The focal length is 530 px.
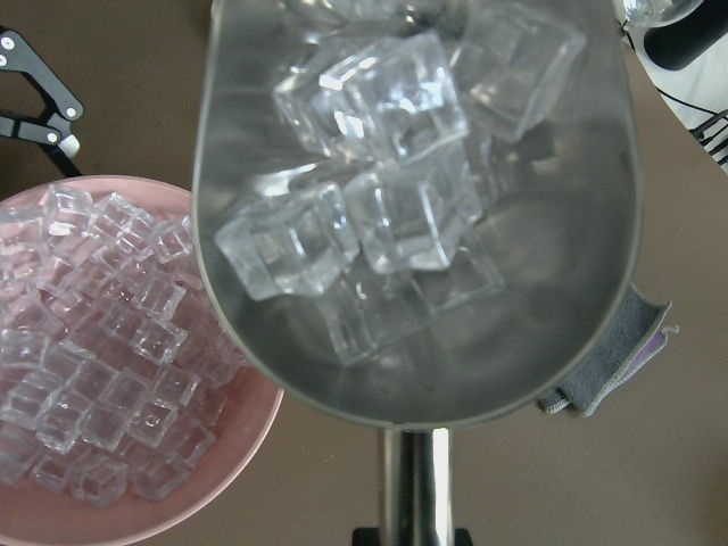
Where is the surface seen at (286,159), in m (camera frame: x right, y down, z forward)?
(-0.021, -0.029, 0.137)

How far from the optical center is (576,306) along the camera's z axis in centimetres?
12.6

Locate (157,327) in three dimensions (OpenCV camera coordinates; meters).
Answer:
(-0.136, 0.037, 0.345)

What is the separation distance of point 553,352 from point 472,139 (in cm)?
5.9

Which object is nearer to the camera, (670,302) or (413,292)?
(413,292)

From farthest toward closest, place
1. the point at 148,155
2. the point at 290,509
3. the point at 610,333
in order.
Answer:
the point at 610,333, the point at 148,155, the point at 290,509

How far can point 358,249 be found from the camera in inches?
5.17

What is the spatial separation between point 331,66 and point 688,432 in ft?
1.527

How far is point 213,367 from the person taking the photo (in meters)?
0.346

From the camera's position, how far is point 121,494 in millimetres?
304

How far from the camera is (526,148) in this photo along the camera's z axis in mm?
139

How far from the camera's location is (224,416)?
334 millimetres

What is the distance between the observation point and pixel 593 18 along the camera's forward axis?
13.4 cm

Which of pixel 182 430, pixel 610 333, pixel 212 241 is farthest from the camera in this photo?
pixel 610 333

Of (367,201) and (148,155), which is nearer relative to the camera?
(367,201)

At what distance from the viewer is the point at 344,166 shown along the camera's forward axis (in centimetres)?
13.5

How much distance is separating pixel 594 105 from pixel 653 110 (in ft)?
1.614

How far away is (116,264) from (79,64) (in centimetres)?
19.8

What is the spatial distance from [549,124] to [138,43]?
0.414 meters

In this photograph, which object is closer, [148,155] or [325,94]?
[325,94]

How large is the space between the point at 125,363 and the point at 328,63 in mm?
267

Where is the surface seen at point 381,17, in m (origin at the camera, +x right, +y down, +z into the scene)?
(0.004, -0.067, 0.139)

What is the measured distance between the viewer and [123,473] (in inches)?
12.12
